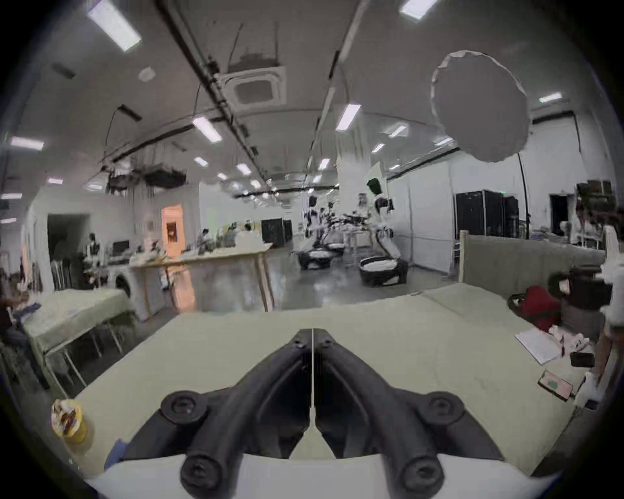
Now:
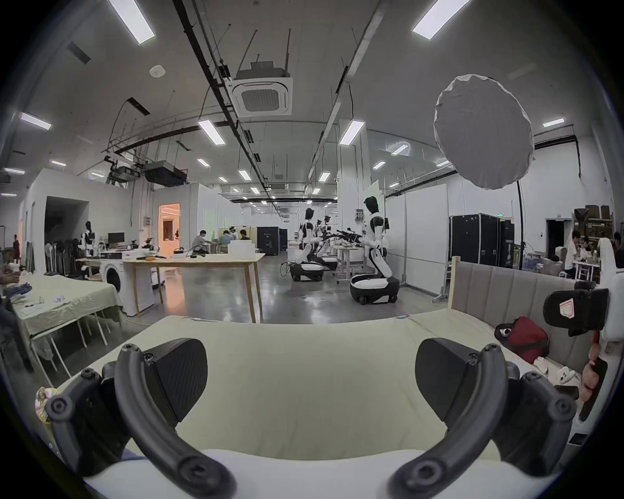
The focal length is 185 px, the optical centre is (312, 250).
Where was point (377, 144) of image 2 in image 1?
[375, 126]
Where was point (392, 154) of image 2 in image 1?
[390, 136]
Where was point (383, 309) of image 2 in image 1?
[394, 290]
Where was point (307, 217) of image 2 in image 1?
[311, 205]
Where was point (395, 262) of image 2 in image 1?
[402, 243]
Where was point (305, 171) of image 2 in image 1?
[304, 160]
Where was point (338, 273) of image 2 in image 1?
[346, 259]
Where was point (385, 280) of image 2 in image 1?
[394, 261]
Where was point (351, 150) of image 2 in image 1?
[349, 135]
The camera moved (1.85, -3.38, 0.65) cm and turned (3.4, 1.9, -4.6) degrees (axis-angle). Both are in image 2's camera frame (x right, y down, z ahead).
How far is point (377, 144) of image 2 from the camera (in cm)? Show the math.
Same point in image 1: (375, 126)
Lens distortion: too large to triangulate
Depth by eye ≈ 645.9 cm
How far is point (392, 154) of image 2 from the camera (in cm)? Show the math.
Same point in image 1: (390, 136)
Lens distortion: too large to triangulate
Depth by eye ≈ 691.6 cm
